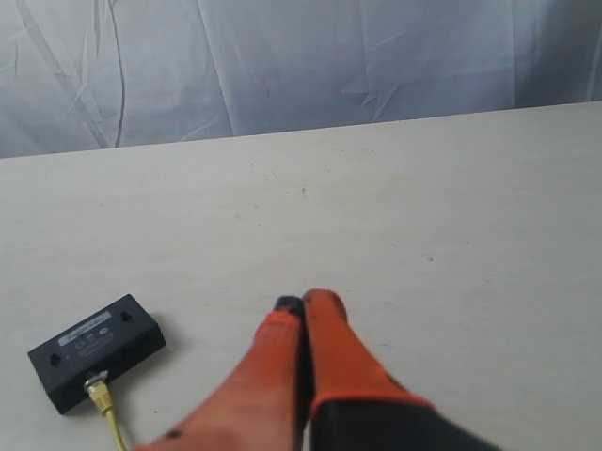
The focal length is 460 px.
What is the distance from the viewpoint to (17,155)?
94.8 cm

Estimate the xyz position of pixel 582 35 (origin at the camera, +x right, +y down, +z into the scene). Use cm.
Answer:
(41.8, -25.4, 69.0)

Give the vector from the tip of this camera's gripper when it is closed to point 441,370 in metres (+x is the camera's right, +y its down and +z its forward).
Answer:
(0.095, 0.078, 0.197)

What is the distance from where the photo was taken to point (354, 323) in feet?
1.19

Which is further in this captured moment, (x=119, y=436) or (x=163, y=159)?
(x=163, y=159)

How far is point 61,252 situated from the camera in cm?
50.9

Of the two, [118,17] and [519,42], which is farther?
[118,17]

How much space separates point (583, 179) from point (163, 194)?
47.9 cm

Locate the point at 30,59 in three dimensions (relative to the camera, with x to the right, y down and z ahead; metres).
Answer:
(-0.476, -0.261, 0.828)

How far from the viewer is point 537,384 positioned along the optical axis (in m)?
0.30

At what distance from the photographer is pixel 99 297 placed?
0.43m

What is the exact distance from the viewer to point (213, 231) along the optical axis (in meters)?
0.50

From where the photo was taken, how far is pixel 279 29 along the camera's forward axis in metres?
0.74

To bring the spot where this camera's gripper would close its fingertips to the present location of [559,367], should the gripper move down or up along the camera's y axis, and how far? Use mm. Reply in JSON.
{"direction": "down", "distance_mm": 72}

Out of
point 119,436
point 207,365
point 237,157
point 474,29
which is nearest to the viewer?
point 119,436

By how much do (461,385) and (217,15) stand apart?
654 millimetres

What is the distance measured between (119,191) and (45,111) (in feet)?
1.29

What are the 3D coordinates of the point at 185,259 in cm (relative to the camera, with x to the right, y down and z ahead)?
(-11.4, 5.3, 46.6)

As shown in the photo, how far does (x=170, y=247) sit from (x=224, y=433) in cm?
44.2

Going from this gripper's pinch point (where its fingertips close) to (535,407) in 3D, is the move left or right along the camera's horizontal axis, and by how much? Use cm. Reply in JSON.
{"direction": "right", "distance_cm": 14.2}

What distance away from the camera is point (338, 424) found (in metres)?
0.06

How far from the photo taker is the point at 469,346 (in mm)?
330

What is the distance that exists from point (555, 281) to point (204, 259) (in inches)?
12.23

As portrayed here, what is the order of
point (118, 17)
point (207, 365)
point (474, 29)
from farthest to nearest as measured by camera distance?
point (118, 17) > point (474, 29) > point (207, 365)

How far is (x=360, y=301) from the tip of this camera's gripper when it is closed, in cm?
27.0

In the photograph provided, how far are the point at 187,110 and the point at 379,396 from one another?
82.6cm

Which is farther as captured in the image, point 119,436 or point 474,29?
point 474,29
